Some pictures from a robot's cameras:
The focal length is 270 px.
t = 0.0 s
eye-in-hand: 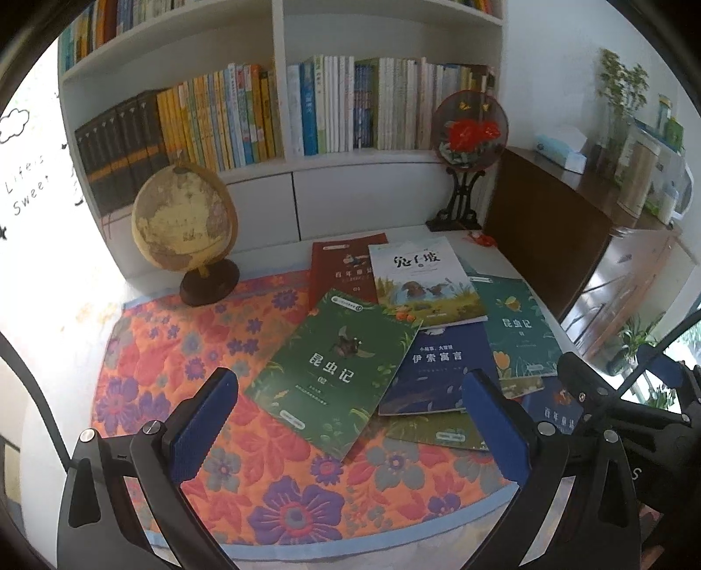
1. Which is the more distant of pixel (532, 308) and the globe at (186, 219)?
Pixel (532, 308).
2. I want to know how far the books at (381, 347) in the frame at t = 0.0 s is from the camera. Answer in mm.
363 millimetres.
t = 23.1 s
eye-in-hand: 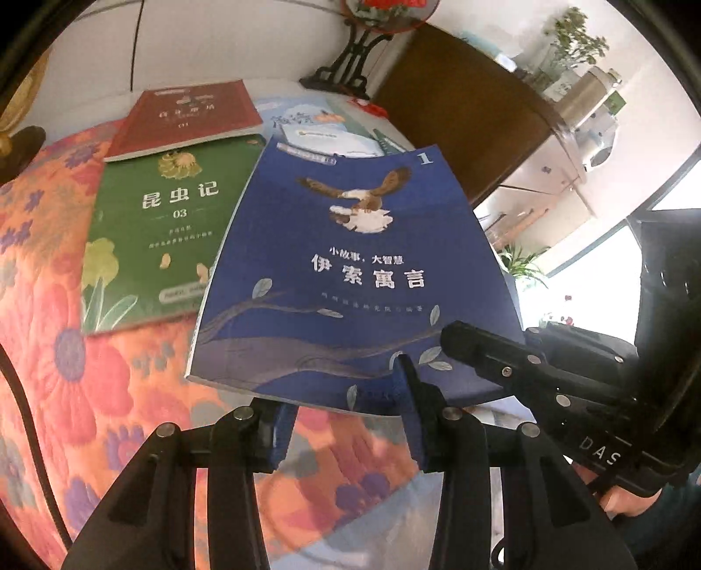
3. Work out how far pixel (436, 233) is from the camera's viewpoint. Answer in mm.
166 millimetres.
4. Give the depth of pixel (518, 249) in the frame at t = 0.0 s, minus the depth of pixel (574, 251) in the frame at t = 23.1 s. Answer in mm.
-630 millimetres.
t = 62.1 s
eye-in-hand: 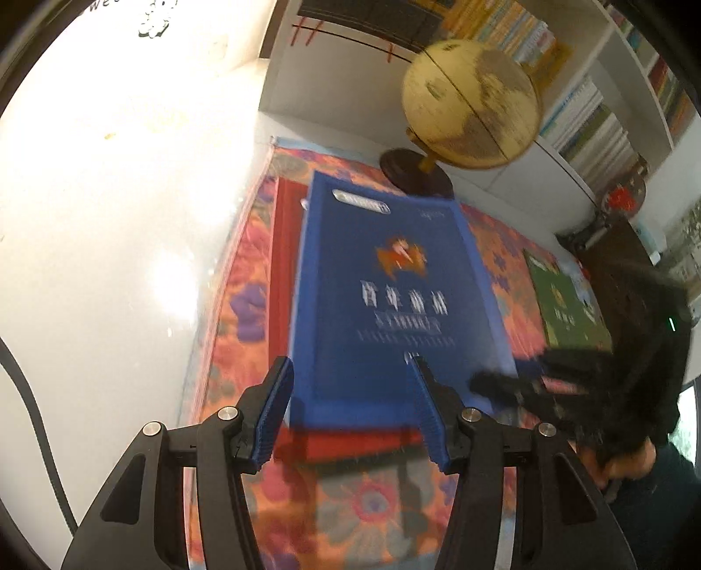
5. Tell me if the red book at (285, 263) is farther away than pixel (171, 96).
No.
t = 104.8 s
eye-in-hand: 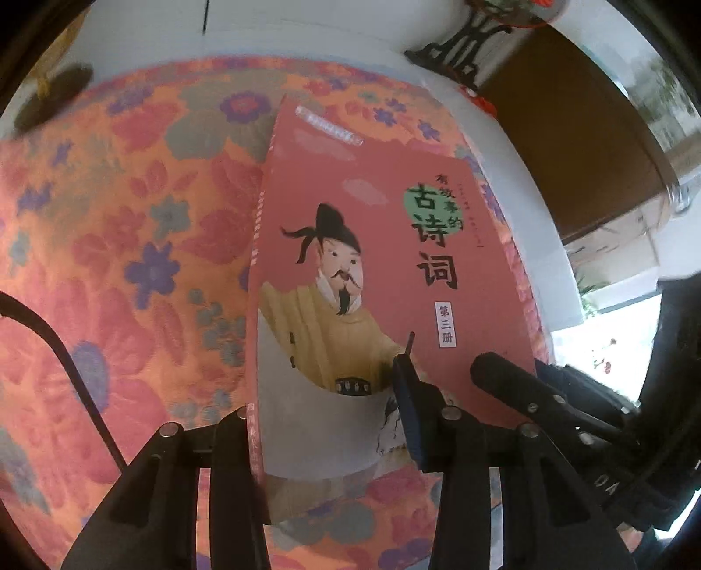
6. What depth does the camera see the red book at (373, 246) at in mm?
135 millimetres.
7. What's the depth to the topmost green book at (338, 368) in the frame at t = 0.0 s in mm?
353 millimetres.
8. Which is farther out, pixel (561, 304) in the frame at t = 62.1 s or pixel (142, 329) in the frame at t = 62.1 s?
Pixel (561, 304) in the frame at t = 62.1 s.
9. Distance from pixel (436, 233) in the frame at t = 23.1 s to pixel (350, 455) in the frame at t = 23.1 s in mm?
156 millimetres.
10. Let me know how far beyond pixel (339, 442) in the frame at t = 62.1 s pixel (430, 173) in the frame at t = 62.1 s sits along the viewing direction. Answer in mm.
248 millimetres.
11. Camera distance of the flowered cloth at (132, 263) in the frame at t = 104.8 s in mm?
109 millimetres.
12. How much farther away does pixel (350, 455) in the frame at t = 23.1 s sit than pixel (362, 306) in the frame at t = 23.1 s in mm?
25 millimetres.
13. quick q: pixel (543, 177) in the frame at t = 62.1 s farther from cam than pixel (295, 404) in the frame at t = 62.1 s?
Yes.
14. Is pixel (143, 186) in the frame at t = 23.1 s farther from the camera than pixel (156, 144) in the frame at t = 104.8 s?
Yes.
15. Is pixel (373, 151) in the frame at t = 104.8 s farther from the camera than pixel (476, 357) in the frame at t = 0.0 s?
No.
